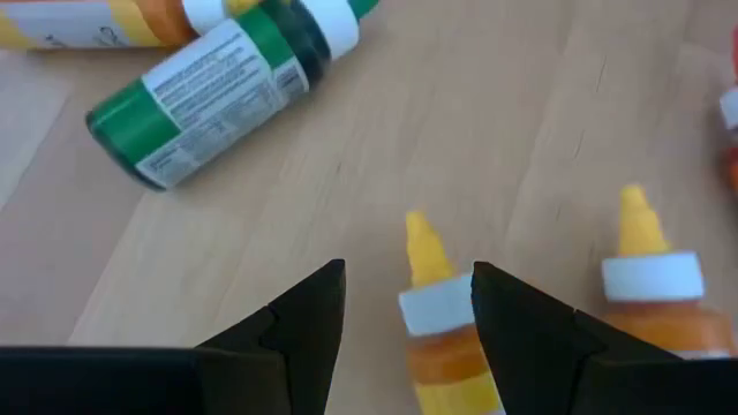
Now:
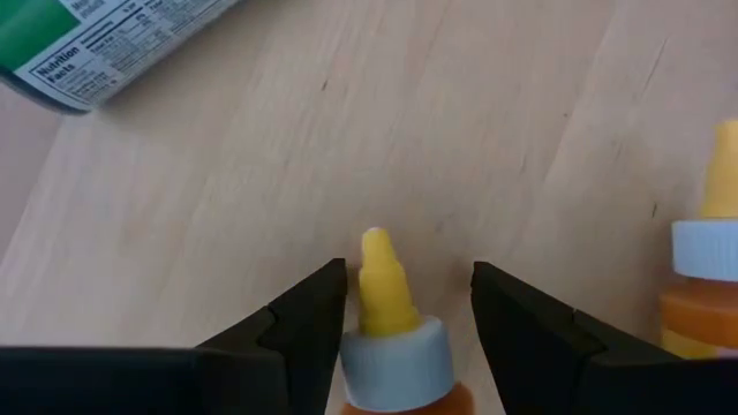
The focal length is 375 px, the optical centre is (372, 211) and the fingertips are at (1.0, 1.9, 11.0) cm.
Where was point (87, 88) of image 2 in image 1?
[174, 173]
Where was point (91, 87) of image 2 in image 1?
[178, 172]
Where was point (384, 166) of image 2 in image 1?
[385, 224]
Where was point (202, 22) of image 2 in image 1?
[252, 127]
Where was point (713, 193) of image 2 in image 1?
[624, 237]
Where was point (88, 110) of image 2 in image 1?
[167, 187]
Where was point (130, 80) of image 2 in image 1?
[199, 167]
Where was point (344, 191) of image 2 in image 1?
[355, 243]
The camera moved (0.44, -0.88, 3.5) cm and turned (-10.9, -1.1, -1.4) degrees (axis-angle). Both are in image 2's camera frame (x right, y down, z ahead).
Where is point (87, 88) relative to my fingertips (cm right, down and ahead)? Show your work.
Same point in image 1: (174, 173)
Lens distortion: small
Corrected for the turn = (174, 173) rotated by (10.9, 1.1, 1.4) degrees = (177, 94)
Shift in x = 177 − 87 = 90 px
Pixels from centre = 177 − 372 = -195 px
Depth = (focal length × move right − pixels from centre × move ahead) / shift = (375 × 0.44 − (-195) × 3.5) / 90 = (165 − (-682.5)) / 90 = 847.5 / 90 = 9.4 cm
Right of the camera = (x − centre x) × depth / focal length = (87 − 372) × 9.4 / 375 = -7.1 cm
Down from the camera = (y − centre y) × depth / focal length = (88 − 211) × 9.4 / 375 = -3.1 cm
From the fingertips = (right, down, depth) − fingertips = (-7.1, -3.1, 9.4) − (1.0, 1.9, 11.0) = (-8.1, -5.0, -1.6) cm
If I closed now, would that point be between the fingertips? no
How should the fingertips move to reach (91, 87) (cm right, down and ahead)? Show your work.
Same point in image 1: (178, 172)
Lens distortion: small
Corrected for the turn = (178, 172) rotated by (10.9, 1.1, 1.4) degrees = (181, 93)
Shift in x = 181 − 91 = 90 px
Pixels from centre = 181 − 372 = -191 px
Depth = (focal length × move right − pixels from centre × move ahead) / shift = (375 × 0.44 − (-191) × 3.5) / 90 = (165 − (-668.5)) / 90 = 833.5 / 90 = 9.3 cm
Right of the camera = (x − centre x) × depth / focal length = (91 − 372) × 9.3 / 375 = -7.0 cm
Down from the camera = (y − centre y) × depth / focal length = (87 − 211) × 9.3 / 375 = -3.1 cm
From the fingertips = (right, down, depth) − fingertips = (-7.0, -3.1, 9.3) − (1.0, 1.9, 11.0) = (-8.0, -5.0, -1.7) cm
If I closed now, would that point be between the fingertips? no
